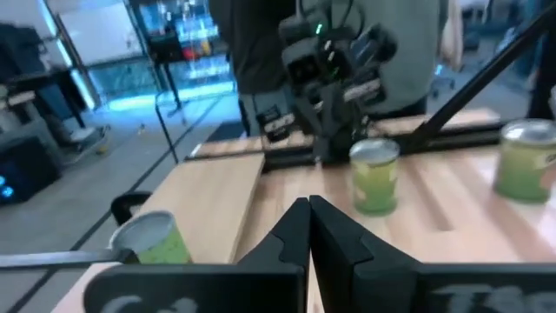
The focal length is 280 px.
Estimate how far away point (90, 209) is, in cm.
217.9
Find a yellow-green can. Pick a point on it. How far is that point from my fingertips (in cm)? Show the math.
Where the fingertips would meet: pixel (306, 208), depth ~ 11.0 cm
Yellow-green can: pixel (374, 176), depth ~ 39.7 cm
Forward = object depth - fingertip depth = 39.7 - 11.0 = 28.7 cm
Right of the fingertips ~ 12.3 cm
Down from the fingertips ~ 0.6 cm
Total distance = sqrt(forward**2 + right**2 + down**2) = sqrt(28.7**2 + 12.3**2 + 0.6**2) = 31.2 cm
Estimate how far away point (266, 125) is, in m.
0.413
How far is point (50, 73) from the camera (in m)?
3.282
